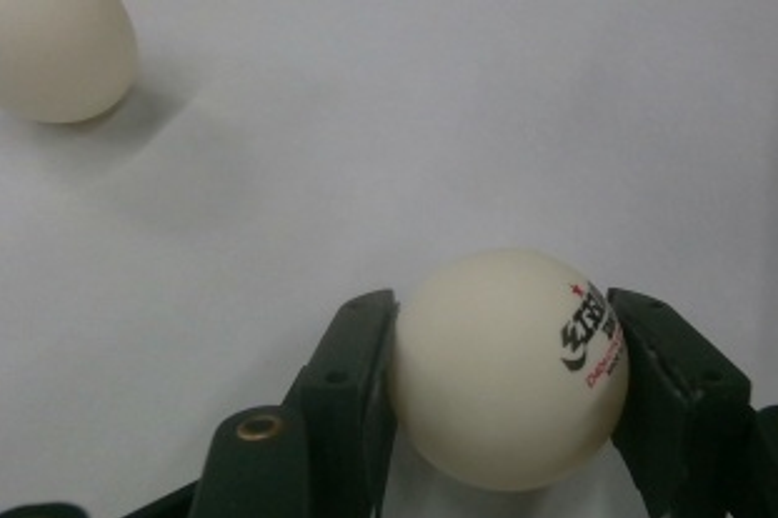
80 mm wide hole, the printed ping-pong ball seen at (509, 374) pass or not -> yep
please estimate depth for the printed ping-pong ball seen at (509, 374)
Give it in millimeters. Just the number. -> 63
